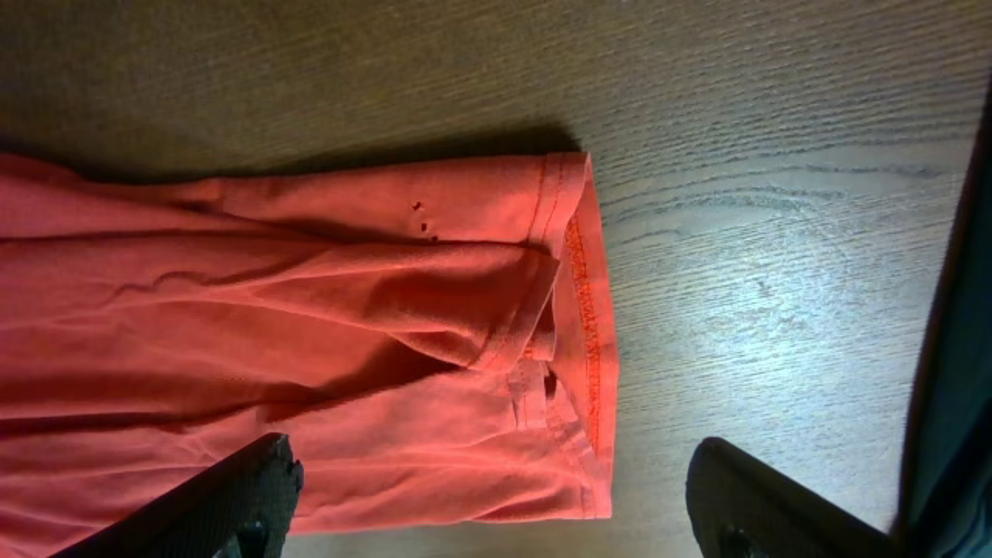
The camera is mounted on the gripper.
- Would the fabric seen at column 363, row 310 remain out ahead of the end effector after it moves 4.3 cm forward? (yes/no)
= Yes.
- Which way is the fabric seen at column 363, row 310 from the fingertips, left or right, and how far in centimeters? Positive means left.
= 5.2
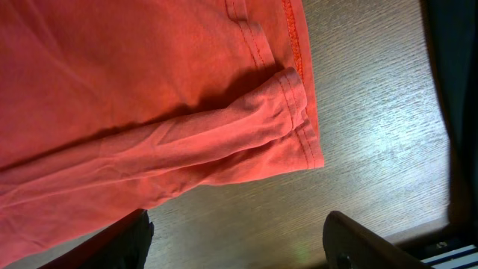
- Would the red fabric seen at column 158, row 100 remain out ahead of the end effector after it moves 8 cm forward? (yes/no)
= Yes.
- Which way is the red fabric seen at column 158, row 100 from the fingertips, left or right, and how far in centimeters? Positive means left.
= 7.0
